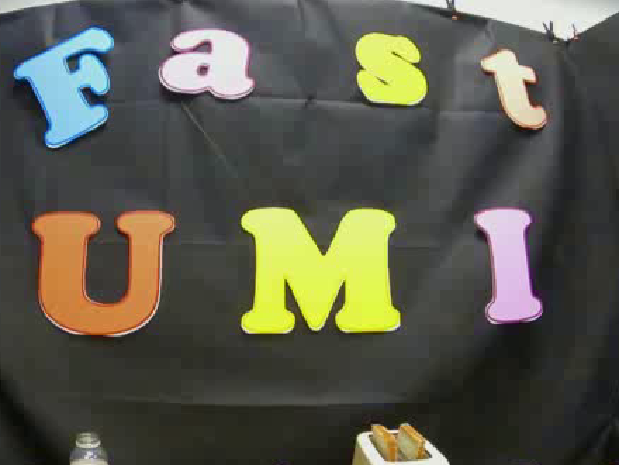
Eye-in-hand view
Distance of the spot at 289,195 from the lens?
Estimated at 88.0cm.
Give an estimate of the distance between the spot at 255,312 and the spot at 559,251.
~72.7cm
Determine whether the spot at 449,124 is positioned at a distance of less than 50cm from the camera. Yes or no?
No.
